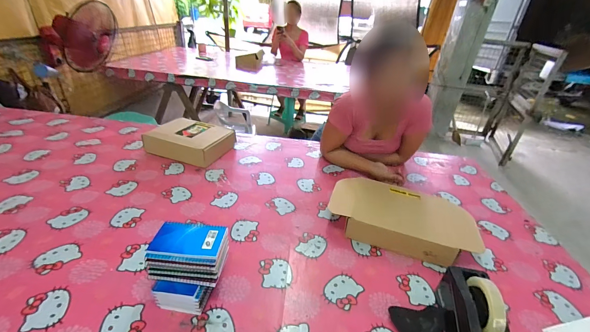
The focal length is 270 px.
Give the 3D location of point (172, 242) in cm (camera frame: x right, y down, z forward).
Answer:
(-23.8, 14.8, 52.8)

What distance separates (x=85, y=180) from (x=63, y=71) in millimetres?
1507

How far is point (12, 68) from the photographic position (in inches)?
61.66

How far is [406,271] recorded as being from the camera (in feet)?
2.149

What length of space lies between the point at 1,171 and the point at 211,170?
65.3cm

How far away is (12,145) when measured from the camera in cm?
100.5

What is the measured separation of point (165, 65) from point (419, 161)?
2.235m

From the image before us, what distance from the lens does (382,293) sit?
59.7 centimetres

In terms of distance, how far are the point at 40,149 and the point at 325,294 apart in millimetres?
1144

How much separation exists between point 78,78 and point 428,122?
7.525 ft

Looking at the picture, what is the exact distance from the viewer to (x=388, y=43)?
0.808 m

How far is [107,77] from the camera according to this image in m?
2.161

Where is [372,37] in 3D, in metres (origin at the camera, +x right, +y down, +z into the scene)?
(0.226, -0.378, 0.797)

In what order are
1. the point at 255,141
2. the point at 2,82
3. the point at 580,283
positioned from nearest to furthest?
the point at 580,283
the point at 255,141
the point at 2,82

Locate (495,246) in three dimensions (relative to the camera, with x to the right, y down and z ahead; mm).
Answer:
(559, 225, 757)

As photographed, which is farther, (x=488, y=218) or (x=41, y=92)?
(x=41, y=92)

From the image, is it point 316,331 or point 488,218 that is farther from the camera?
point 488,218

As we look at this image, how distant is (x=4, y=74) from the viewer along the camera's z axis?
59.76 inches

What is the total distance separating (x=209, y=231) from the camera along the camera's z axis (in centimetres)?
55.9

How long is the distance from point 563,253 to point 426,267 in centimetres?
41.4

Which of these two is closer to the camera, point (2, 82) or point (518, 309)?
point (518, 309)

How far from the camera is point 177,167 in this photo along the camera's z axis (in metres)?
0.956

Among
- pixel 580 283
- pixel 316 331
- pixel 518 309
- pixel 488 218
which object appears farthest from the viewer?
pixel 488 218
